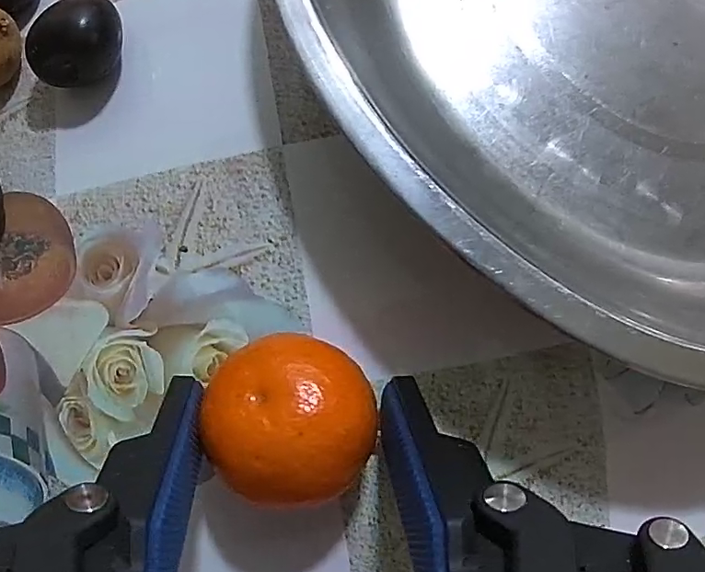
Measure the surface at column 686, row 39 to the surface at column 591, row 117, straight line. No need to be exact.

49 millimeters

Find the distance between the surface at column 686, row 39 and the camera. No need to be exact.

140 millimeters

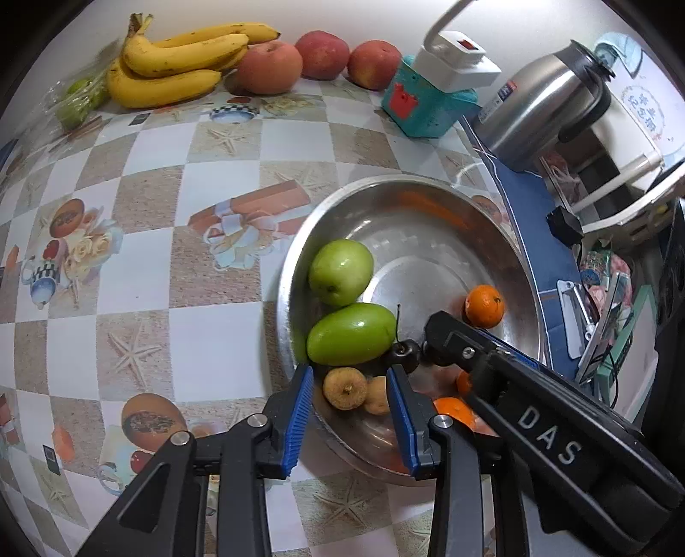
Measure the surface at column 492, row 268 to the surface at column 302, row 485, straight line. No need to be exact.

248 millimeters

Find the distance between the surface at column 492, row 268 and the camera. No need to be exact.

231 millimeters

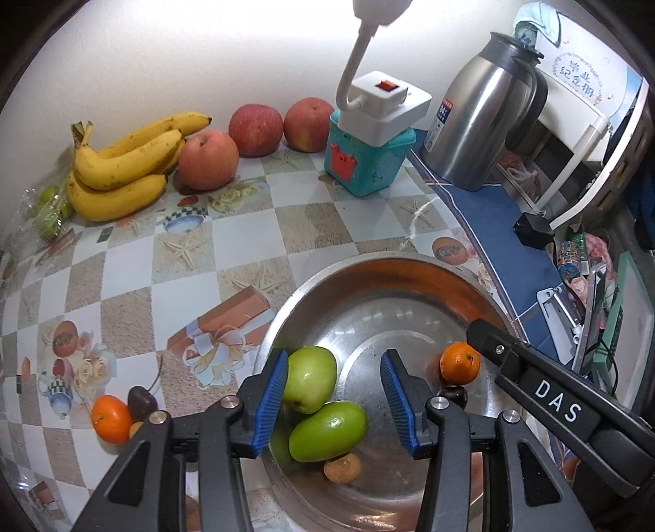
Measure the surface at column 212, row 296 to the surface at column 148, row 243, straight line. No need to be exact.

104 millimeters

Find the distance between the surface at column 222, row 126 and the camera. No need to be exact.

294 millimeters

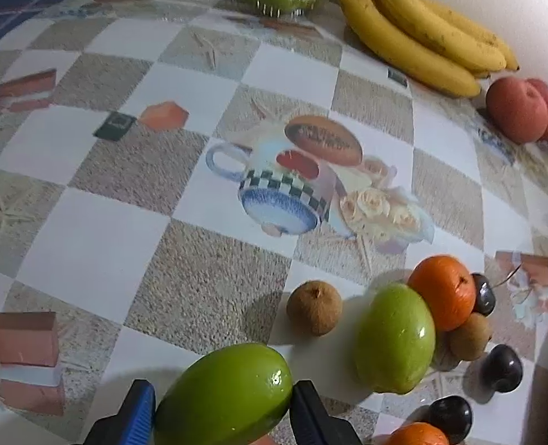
Measure the surface at column 298, row 163 to the surface at column 182, row 274, straight line. No need to be exact.

100 millimeters

Find the distance between the surface at column 298, row 163 and the camera. No need to be exact.

213 millimeters

